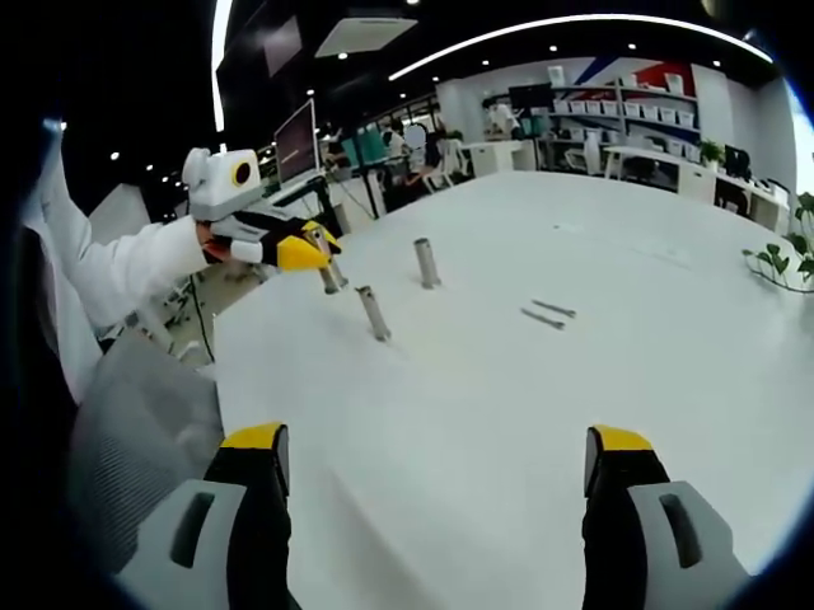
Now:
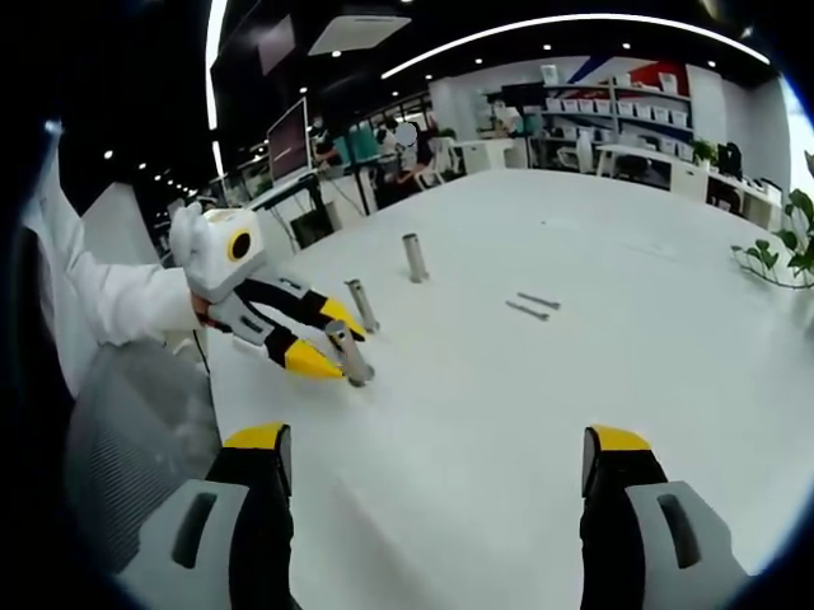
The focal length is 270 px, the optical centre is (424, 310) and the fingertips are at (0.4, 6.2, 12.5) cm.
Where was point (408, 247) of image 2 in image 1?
[420, 252]
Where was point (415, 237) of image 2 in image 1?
[426, 242]
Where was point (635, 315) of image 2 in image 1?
[648, 322]
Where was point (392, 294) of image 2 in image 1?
[403, 300]
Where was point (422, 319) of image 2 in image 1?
[435, 326]
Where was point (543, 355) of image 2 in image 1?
[558, 364]
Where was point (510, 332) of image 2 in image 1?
[524, 341]
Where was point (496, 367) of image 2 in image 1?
[510, 377]
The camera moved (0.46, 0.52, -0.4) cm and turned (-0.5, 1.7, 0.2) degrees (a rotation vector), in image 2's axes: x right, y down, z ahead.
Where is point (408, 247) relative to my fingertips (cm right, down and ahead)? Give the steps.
In image 1: (420, 252)
Lens distortion: small
Without the rotation = (420, 252) rotated by (0.5, -1.7, -0.2) degrees = (412, 250)
Parallax in x = 412 - 408 = 4 px, too small to triangulate
Estimated depth ~ 33.6 cm
Right of the camera ~ -1.9 cm
Down from the camera ~ -8.1 cm
Offset = (right, down, depth) - fingertips = (-1.9, -8.1, 33.6) - (0.4, 6.2, 12.5) = (-2.3, -14.3, 21.1) cm
Between the fingers? no
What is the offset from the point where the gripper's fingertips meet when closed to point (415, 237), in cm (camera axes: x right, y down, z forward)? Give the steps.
In image 1: (426, 242)
Lens distortion: small
Without the rotation = (426, 242) rotated by (0.5, -1.7, -0.2) degrees = (418, 239)
Parallax in x = 418 - 415 = 3 px, too small to triangulate
Estimated depth ~ 33.2 cm
Right of the camera ~ -1.1 cm
Down from the camera ~ -9.3 cm
Offset = (right, down, depth) - fingertips = (-1.1, -9.3, 33.2) - (0.4, 6.2, 12.5) = (-1.5, -15.5, 20.7) cm
Between the fingers? no
